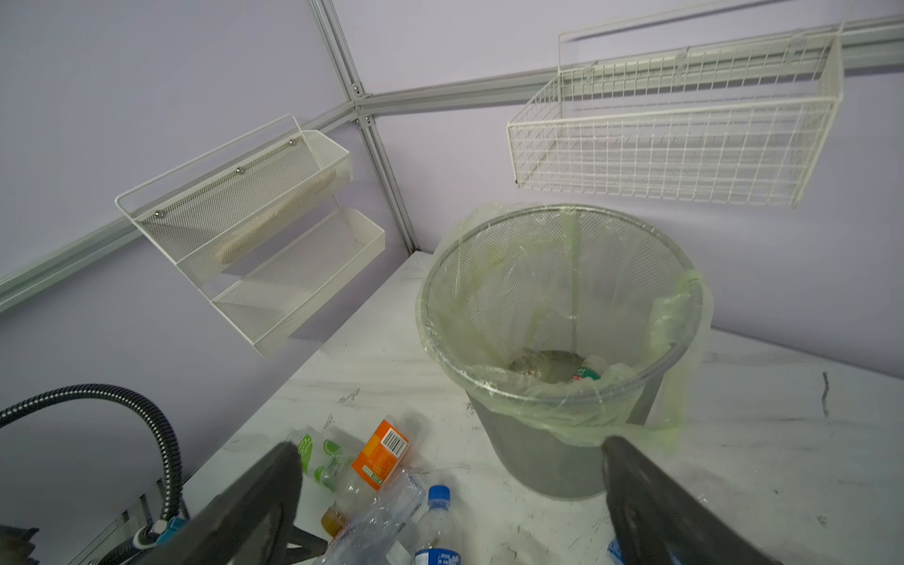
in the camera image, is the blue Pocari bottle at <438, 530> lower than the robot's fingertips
Yes.

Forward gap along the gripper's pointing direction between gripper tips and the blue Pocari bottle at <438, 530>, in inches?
6.7 in.

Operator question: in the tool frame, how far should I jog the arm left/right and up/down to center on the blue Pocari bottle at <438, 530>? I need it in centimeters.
Left: 1.3 cm; down: 37.7 cm.

